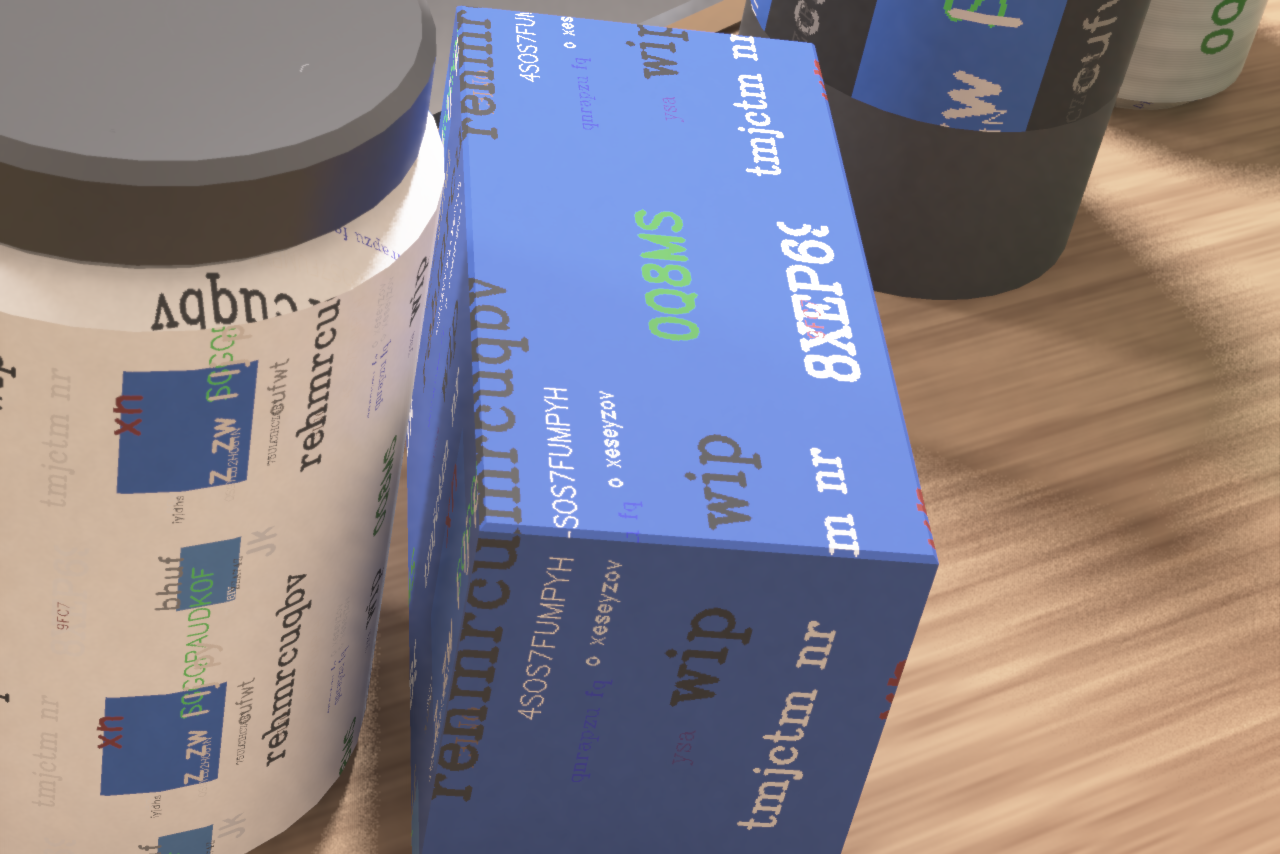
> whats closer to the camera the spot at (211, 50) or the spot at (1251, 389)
the spot at (211, 50)
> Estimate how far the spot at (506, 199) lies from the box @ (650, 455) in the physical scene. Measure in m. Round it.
0.06 m
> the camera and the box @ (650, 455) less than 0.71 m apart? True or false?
true
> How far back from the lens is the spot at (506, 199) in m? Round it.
0.37 m
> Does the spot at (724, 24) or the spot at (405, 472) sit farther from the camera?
the spot at (724, 24)
